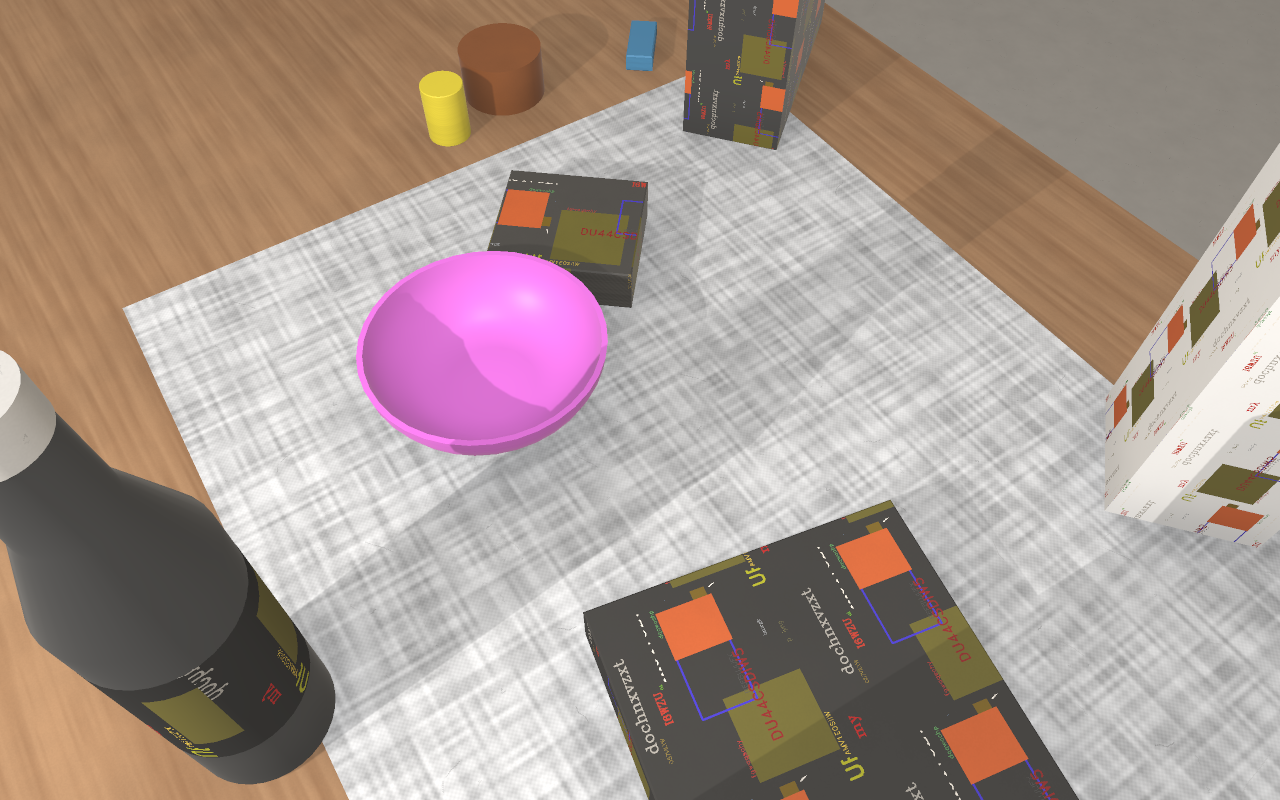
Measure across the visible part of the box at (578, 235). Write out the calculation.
Actual size ≈ 8.5 cm
Edge pixels: (496, 221), (641, 246)
Size in pixels = √((641 − 496)² + (246 − 221)²) = 147 px
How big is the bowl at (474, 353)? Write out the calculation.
Actual size ≈ 12.5 cm
Edge pixels: (356, 353), (605, 353)
Size in pixels = 605 − 356 = 249 px
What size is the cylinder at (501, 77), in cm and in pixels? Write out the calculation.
Actual size ≈ 6.5 cm
Edge pixels: (497, 23), (505, 115)
Size in pixels = √((505 − 497)² + (115 − 23)²) = 92 px
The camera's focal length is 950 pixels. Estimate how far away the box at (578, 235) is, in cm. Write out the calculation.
Depth = focal length × actual size / size in pixels = 950 × 8.5 / 147 = 54.9 cm
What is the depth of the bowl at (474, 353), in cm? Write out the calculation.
Depth = focal length × actual size / size in pixels = 950 × 12.5 / 249 = 47.7 cm
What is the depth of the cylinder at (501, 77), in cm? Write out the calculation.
Depth = focal length × actual size / size in pixels = 950 × 6.5 / 92 = 67.1 cm
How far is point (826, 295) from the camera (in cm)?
55.1
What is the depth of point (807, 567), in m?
0.42
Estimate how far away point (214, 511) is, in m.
0.47
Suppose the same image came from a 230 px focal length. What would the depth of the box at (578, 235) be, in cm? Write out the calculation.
Depth = focal length × actual size / size in pixels = 230 × 8.5 / 147 = 13.3 cm
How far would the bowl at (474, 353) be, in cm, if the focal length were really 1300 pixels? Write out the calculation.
Depth = focal length × actual size / size in pixels = 1300 × 12.5 / 249 = 65.3 cm
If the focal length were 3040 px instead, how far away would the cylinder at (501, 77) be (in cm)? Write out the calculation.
Depth = focal length × actual size / size in pixels = 3040 × 6.5 / 92 = 214.8 cm
